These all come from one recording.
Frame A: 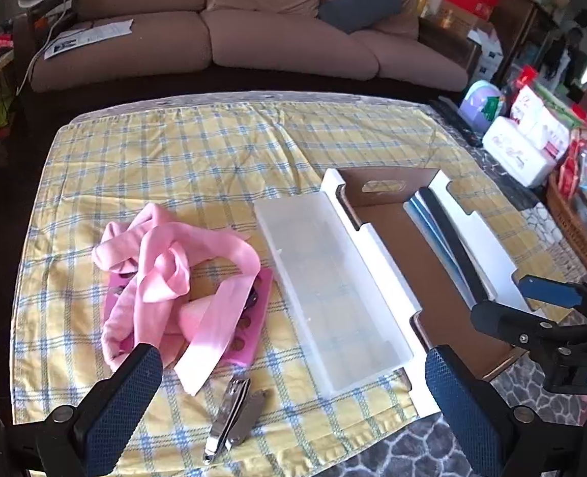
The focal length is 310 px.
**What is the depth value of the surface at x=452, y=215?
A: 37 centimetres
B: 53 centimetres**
A

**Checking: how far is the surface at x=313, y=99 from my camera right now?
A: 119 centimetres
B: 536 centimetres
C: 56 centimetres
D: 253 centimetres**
C

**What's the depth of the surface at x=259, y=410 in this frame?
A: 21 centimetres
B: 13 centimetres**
A

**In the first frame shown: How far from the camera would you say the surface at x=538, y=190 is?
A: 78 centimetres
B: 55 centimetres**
B

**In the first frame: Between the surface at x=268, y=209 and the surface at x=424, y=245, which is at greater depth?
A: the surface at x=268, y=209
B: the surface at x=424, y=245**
B

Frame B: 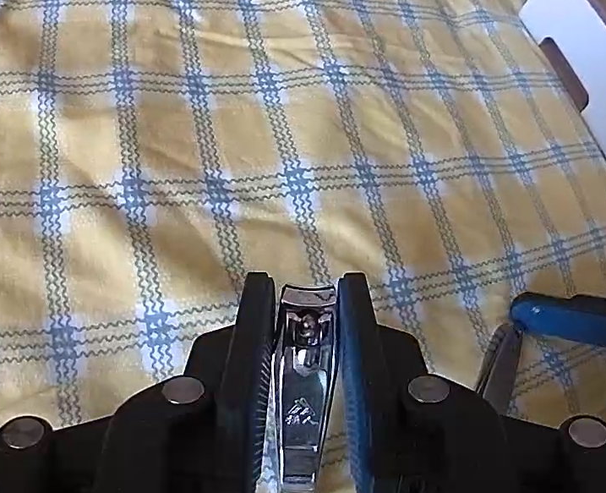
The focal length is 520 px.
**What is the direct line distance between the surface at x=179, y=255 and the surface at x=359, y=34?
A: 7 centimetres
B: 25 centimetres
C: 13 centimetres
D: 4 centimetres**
C

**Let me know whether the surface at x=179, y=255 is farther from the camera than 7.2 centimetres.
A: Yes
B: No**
A

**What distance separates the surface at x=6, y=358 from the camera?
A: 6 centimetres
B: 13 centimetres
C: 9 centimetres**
B

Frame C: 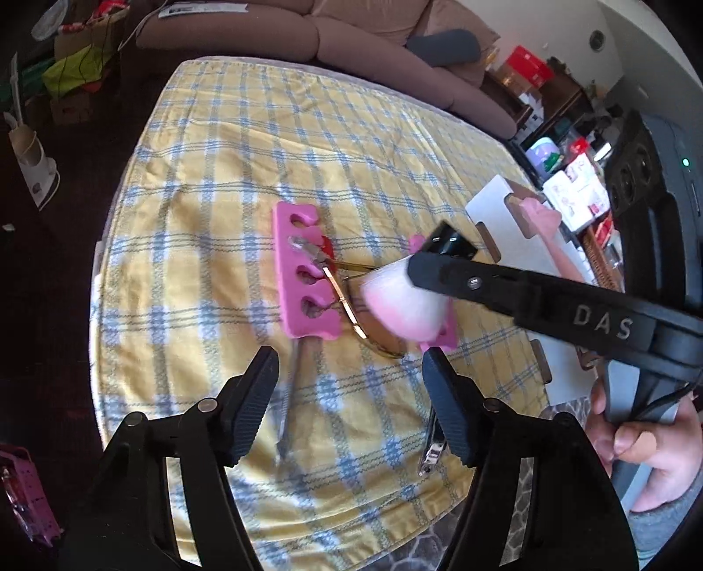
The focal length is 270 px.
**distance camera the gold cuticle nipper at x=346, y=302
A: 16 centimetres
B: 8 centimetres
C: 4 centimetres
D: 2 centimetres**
A

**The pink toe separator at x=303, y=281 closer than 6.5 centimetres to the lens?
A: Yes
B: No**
B

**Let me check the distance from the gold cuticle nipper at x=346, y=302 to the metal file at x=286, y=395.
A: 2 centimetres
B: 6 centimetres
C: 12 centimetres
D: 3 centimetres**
B

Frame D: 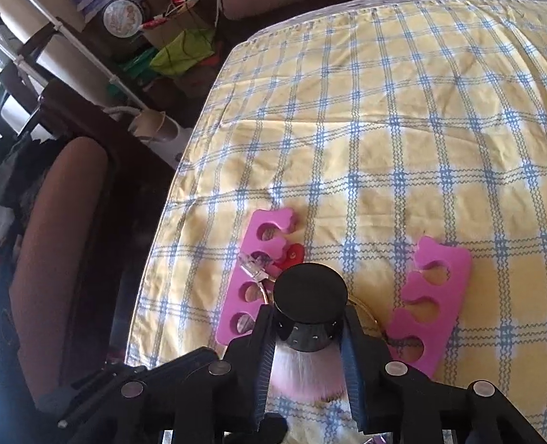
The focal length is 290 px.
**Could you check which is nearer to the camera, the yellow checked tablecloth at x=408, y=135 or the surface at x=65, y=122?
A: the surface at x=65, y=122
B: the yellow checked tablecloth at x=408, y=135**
B

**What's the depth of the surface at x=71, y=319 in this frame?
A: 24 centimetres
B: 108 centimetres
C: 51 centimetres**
C

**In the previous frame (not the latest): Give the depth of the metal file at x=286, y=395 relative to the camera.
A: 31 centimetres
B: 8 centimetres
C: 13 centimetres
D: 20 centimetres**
C

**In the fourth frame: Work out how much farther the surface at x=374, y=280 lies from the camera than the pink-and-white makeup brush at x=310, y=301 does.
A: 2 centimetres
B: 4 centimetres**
B

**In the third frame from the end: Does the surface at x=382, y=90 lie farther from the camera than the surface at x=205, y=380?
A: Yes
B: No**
A

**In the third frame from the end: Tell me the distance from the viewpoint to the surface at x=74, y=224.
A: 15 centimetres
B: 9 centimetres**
A

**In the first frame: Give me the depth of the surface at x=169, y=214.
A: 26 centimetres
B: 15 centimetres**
A

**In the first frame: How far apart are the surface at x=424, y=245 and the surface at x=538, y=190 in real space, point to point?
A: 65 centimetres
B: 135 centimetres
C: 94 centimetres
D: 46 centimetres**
D

